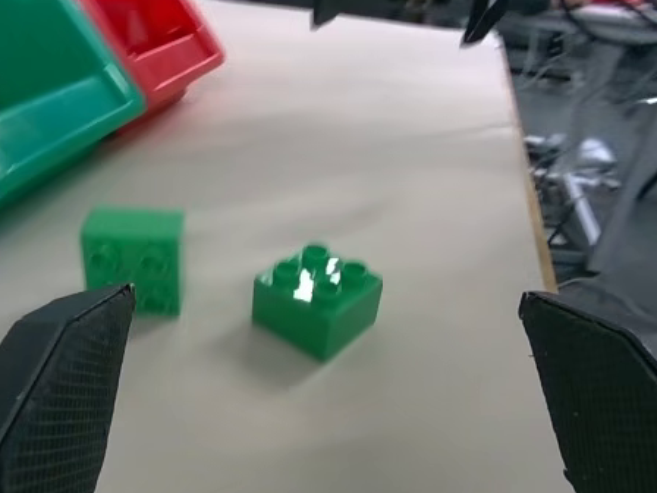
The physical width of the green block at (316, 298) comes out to 4.0cm.
